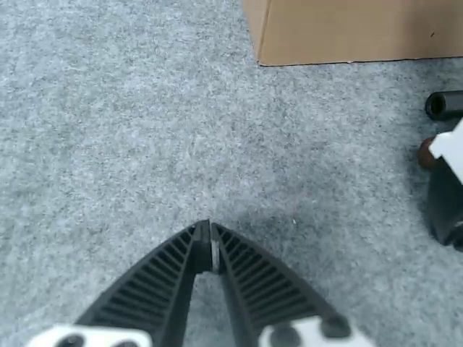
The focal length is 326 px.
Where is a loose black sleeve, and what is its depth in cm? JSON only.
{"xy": [442, 105], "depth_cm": 21.2}
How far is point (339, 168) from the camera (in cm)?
19.9
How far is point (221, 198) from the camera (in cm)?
18.4
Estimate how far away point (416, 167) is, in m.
0.203
